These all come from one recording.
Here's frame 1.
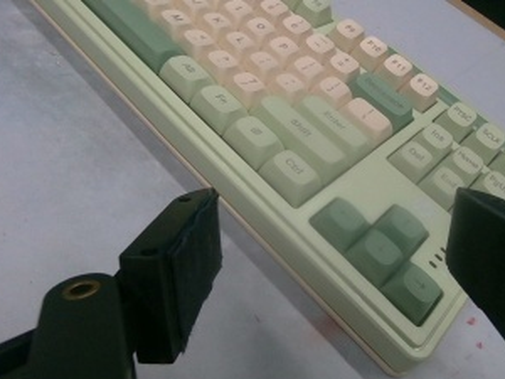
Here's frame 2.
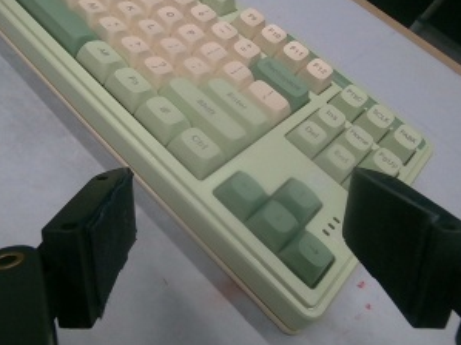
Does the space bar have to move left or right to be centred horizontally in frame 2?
right
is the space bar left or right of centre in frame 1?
left
